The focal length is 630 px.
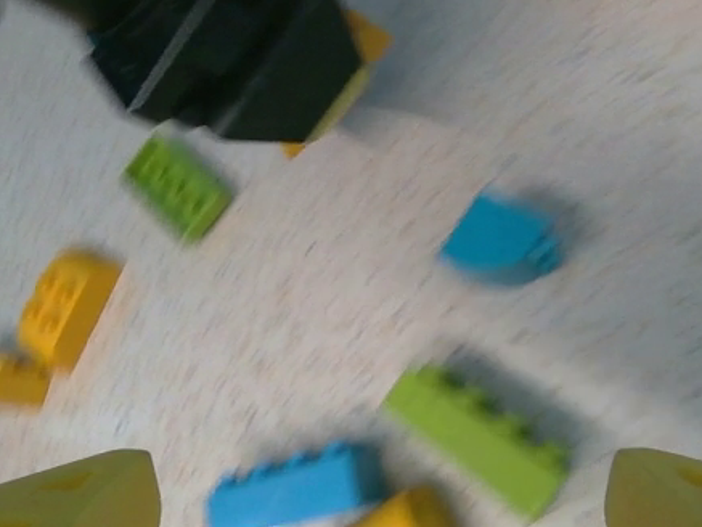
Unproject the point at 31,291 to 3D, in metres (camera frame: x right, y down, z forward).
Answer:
(-0.182, 0.016, 0.364)

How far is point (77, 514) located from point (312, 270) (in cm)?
22.0

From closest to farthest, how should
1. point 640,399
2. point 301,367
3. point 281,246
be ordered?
point 640,399, point 301,367, point 281,246

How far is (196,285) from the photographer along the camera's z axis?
315 mm

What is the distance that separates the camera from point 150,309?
324 millimetres

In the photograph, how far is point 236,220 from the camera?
317mm

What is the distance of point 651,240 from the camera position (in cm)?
23.3

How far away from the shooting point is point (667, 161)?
0.239 meters

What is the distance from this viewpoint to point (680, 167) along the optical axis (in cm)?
23.6

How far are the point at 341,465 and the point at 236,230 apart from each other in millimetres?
136

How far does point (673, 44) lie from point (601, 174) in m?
0.063

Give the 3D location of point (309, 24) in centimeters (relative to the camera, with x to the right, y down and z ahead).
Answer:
(-1.2, -7.1, 18.5)

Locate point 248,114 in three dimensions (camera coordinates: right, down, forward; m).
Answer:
(-0.032, -0.046, 0.194)

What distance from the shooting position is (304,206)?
302 millimetres

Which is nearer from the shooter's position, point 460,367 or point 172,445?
point 460,367

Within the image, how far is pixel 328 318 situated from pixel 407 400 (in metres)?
0.069

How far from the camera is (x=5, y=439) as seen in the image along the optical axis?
0.340m

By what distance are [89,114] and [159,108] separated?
25.0cm

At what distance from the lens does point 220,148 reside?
0.335 metres

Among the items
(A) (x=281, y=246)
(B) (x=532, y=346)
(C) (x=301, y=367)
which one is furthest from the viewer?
(A) (x=281, y=246)

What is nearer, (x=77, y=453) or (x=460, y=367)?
(x=460, y=367)

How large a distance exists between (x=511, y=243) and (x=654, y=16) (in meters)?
0.124
